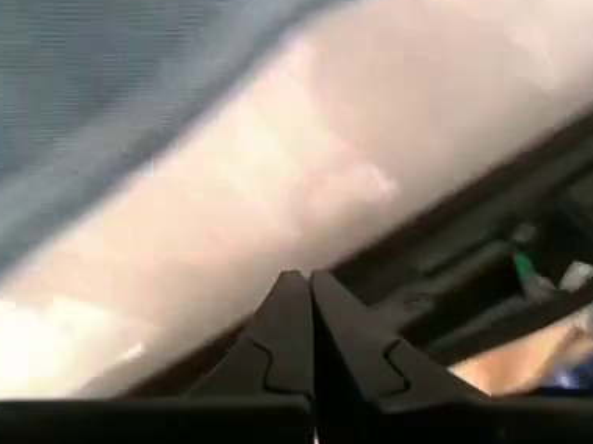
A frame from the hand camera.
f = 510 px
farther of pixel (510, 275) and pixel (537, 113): Pixel (510, 275).
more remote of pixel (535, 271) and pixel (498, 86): Pixel (535, 271).
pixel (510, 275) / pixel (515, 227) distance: 3.1 cm.
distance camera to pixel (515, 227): 18.0 cm.
